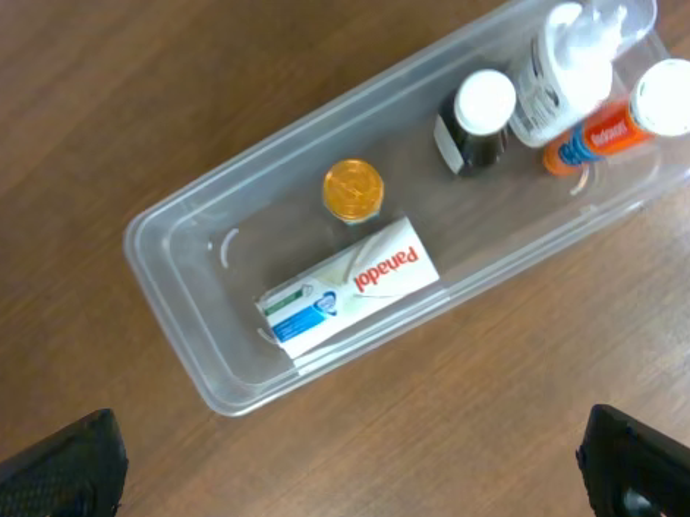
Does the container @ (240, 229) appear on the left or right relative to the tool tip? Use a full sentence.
From the hand's current position, the container @ (240, 229) is to the left.

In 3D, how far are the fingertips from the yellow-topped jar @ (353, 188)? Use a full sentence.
The yellow-topped jar @ (353, 188) is located 23.2 cm from the end effector's fingertips.

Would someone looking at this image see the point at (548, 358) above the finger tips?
Yes.

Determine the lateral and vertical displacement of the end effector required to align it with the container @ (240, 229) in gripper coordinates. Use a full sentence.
In the gripper frame, pointing the fingers straight at the container @ (240, 229) calls for a shift of 9.1 cm to the left and 6.6 cm down.

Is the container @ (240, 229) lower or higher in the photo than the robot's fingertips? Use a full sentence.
In the photo, the container @ (240, 229) appears higher than the robot's fingertips.

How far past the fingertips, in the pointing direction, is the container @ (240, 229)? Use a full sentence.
The approach-axis offset between the TCP and the container @ (240, 229) is 27.5 cm.

